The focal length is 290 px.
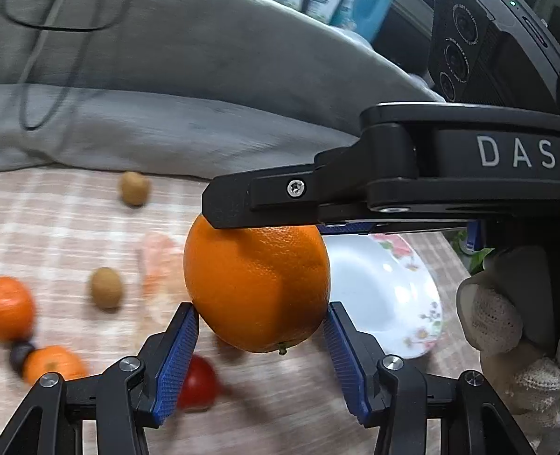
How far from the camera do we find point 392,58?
1100 mm

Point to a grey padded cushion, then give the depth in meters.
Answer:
[173, 63], 0.238 meters

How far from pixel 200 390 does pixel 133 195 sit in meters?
0.163

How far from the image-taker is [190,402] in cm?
12.1

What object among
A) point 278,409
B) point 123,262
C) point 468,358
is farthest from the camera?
point 468,358

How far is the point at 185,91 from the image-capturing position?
26.5 centimetres

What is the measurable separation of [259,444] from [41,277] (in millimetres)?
178

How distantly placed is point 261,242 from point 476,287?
9.3cm

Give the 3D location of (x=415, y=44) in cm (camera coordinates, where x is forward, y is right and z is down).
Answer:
(105.9, 66.0, -87.5)

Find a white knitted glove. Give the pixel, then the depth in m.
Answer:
(493, 320), 0.085 m

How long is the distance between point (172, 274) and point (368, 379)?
13.8 centimetres

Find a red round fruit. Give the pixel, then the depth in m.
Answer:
(199, 382), 0.127 m

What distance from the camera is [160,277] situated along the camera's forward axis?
0.170 m

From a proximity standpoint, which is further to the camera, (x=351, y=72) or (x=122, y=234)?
(x=351, y=72)

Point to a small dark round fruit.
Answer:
[19,354]

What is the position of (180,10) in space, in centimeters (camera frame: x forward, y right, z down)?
(20.0, -8.8, -20.4)

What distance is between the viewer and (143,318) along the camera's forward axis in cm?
15.1

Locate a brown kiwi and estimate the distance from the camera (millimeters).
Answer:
[106,288], 148 millimeters

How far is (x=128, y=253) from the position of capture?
19.2 cm

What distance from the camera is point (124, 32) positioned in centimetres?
19.4

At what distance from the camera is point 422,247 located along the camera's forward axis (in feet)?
1.317

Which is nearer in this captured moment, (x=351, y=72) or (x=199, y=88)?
(x=199, y=88)
